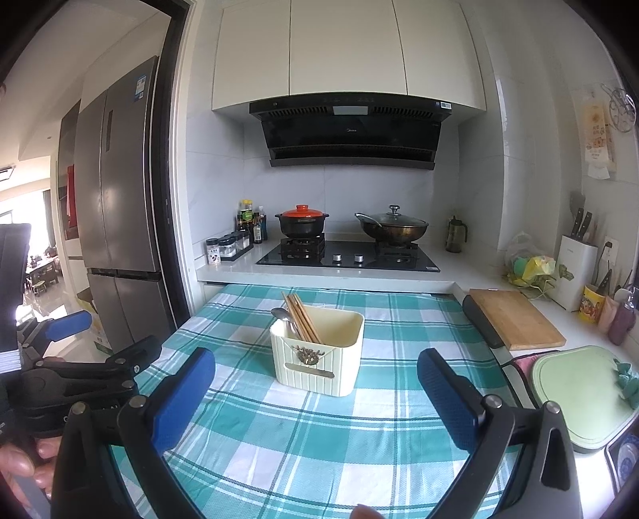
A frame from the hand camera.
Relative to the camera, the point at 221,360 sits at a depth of 52.7 cm.
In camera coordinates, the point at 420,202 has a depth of 125.1 cm.
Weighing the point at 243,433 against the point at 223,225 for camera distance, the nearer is the point at 243,433.
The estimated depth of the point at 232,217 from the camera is 125.0 cm.
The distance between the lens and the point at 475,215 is 99.1 cm.
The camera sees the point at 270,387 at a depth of 45.7 cm.
